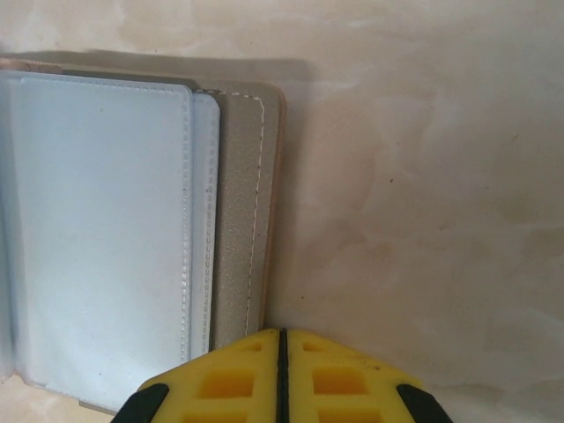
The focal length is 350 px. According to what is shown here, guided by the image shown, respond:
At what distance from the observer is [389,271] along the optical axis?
81 mm

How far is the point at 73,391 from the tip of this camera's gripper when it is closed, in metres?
0.069

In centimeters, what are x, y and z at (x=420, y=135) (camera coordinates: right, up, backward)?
(2.9, 1.7, -7.3)

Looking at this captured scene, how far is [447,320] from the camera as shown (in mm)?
80

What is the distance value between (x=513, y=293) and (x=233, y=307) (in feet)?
0.212

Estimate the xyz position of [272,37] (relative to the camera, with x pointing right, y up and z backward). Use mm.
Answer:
(-2, 40, -77)

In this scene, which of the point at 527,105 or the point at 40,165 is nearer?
the point at 527,105

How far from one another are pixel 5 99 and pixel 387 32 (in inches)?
3.64

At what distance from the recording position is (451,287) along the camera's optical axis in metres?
0.078

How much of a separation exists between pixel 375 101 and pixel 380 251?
34 mm

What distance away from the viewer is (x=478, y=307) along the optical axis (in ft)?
0.254

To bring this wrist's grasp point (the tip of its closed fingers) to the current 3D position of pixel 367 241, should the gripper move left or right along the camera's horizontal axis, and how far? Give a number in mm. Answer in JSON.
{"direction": "right", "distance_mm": 19}

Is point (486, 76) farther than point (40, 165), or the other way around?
point (40, 165)

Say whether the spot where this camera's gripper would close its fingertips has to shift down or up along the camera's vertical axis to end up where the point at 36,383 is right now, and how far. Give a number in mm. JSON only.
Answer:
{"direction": "down", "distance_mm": 18}

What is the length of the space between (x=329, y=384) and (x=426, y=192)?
46 mm

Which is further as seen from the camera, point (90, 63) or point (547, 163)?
point (90, 63)

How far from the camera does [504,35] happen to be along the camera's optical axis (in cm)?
6.6

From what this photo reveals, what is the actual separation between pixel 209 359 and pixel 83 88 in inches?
2.68

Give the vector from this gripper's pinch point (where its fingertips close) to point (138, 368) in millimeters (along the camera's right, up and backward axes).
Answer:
(-41, -8, -4)

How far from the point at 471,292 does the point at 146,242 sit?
77 millimetres

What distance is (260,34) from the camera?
7.7 centimetres

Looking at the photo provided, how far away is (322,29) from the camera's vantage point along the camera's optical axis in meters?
0.074

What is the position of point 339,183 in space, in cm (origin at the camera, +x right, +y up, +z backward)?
(1.3, 0.7, -8.0)

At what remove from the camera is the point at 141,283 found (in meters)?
0.089

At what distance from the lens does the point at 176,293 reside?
87mm
